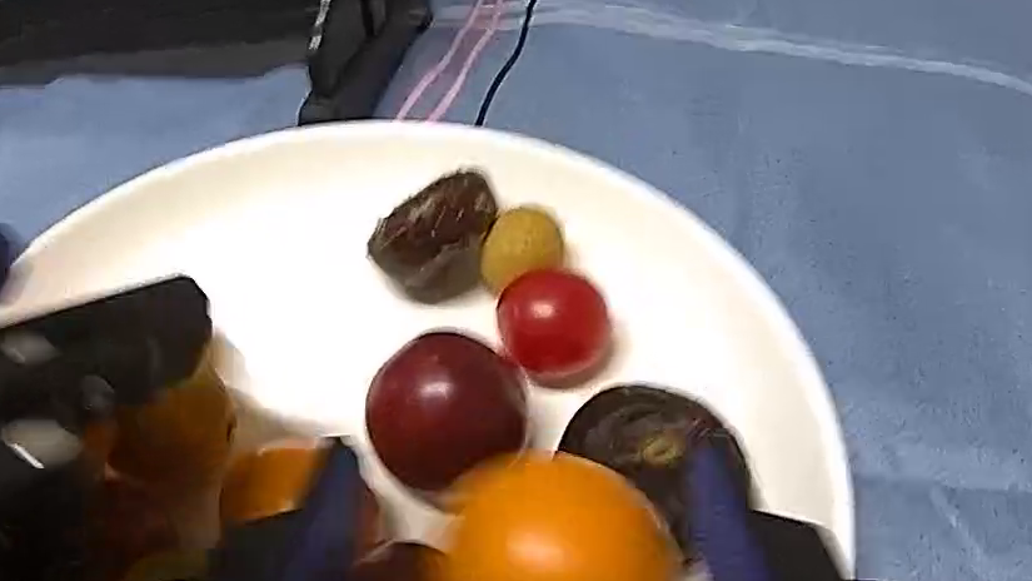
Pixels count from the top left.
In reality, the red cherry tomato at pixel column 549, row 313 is 2.9 cm wide.
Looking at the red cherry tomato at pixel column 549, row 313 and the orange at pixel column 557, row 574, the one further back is the red cherry tomato.
